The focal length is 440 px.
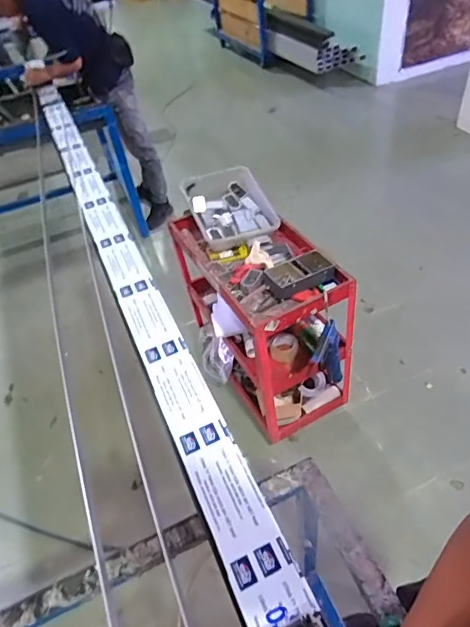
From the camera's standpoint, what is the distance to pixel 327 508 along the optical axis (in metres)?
0.762

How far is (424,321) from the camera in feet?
6.727

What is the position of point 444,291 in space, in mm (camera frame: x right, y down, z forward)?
(1056, -100, 2173)

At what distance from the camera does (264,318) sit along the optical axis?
129.0 centimetres

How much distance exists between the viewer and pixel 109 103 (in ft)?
7.654

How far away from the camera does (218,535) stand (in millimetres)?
694

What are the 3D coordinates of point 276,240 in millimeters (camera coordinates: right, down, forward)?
(154, -247, 1557)

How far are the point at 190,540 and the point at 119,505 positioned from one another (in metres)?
0.983

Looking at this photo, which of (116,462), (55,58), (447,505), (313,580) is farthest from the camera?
(55,58)

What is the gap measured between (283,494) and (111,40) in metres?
2.220

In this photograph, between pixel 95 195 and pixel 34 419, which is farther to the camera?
pixel 34 419

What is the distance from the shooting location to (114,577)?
721mm

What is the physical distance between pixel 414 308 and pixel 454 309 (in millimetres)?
185

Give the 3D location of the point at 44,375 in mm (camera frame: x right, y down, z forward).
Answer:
(-880, 299, 2126)

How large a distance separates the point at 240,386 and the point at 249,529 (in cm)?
108.9

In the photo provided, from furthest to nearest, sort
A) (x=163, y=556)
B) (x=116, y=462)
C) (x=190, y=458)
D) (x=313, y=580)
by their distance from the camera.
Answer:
(x=116, y=462), (x=313, y=580), (x=190, y=458), (x=163, y=556)

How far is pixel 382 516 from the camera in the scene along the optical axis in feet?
4.829

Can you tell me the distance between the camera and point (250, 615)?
0.610 m

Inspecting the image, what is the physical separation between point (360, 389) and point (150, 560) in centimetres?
124.0

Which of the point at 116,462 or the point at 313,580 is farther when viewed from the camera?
the point at 116,462

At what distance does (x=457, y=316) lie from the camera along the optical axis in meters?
2.049

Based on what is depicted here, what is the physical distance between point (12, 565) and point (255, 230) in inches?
57.16

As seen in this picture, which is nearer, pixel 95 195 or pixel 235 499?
pixel 235 499
